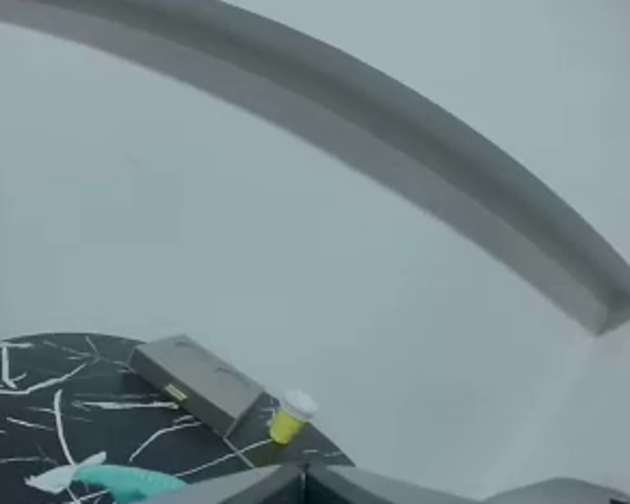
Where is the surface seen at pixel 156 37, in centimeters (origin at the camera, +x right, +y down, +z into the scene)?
(-41.5, -60.2, 78.1)

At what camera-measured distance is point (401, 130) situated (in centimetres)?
79.3

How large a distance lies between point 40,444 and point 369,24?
0.909 metres

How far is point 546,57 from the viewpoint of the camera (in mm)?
653

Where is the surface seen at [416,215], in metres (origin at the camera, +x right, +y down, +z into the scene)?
(0.246, -0.093, 0.790)

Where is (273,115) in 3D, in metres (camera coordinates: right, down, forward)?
(-0.097, -0.335, 0.784)

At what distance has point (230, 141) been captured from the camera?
2.553 ft

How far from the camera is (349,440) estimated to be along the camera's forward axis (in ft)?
2.512

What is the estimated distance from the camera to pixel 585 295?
2.652 feet

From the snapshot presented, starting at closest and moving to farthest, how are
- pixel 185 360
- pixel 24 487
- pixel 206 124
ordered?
pixel 24 487 → pixel 185 360 → pixel 206 124

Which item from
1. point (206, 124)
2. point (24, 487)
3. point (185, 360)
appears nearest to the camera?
point (24, 487)

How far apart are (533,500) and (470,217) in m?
0.768

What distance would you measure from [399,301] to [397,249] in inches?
4.97

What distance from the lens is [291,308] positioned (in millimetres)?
770

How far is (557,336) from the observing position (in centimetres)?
80.1

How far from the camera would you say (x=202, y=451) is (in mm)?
438

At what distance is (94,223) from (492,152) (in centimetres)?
97.0

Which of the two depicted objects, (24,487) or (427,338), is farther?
(427,338)

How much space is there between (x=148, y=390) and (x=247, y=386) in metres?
0.215

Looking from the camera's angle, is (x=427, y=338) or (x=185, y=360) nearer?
(x=185, y=360)

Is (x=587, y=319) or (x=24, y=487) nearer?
(x=24, y=487)

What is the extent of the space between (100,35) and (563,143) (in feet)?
4.028

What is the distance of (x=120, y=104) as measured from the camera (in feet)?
2.530
